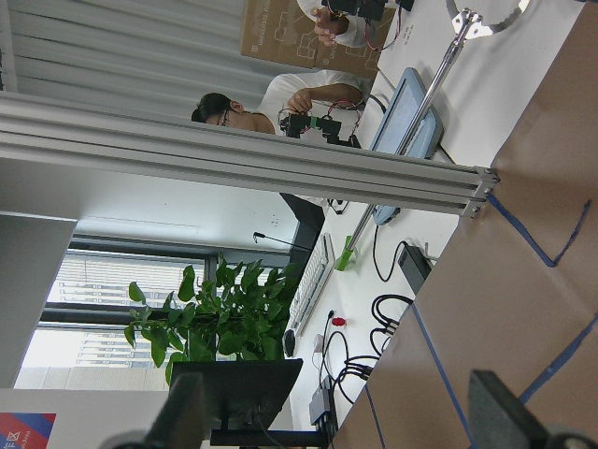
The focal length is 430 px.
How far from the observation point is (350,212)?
1230 millimetres

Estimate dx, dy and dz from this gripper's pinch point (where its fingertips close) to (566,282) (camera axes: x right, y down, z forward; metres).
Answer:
(0.261, 0.002, 0.285)

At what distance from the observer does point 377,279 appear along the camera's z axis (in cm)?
103.7

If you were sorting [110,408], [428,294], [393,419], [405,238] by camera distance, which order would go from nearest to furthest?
[428,294]
[393,419]
[405,238]
[110,408]

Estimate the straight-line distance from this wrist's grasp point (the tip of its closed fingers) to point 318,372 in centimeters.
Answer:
127.4

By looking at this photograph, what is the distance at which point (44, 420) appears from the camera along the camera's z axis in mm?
2359

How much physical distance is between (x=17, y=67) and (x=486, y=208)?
3.545 metres

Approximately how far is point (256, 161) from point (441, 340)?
386 millimetres

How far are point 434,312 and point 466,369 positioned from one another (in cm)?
10.5

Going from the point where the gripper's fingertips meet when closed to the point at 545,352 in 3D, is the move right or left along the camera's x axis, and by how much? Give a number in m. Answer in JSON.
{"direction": "right", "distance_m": 0.249}

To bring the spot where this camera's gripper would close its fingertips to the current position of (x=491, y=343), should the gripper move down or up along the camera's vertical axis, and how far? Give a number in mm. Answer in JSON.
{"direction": "down", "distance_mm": 91}

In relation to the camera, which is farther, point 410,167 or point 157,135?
point 410,167

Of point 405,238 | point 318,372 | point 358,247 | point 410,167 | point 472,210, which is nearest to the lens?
point 410,167

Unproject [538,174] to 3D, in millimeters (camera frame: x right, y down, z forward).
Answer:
(271, -57, 496)

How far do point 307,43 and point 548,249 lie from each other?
2575 mm

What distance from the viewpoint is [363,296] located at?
3.623 ft

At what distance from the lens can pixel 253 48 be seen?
8.978ft

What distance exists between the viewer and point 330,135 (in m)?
1.236

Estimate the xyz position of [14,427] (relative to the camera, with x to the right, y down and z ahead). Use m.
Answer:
(-1.524, 1.082, 2.290)

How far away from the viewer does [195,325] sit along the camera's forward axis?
304.2 centimetres

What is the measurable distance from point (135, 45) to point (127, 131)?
3039mm

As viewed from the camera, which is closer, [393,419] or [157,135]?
[157,135]

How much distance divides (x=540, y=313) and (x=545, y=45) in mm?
380

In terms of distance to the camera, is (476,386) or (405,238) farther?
(405,238)

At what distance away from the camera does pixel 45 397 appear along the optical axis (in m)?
2.463

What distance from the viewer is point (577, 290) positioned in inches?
17.03

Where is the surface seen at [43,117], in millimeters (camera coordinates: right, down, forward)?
(-255, -106, 429)
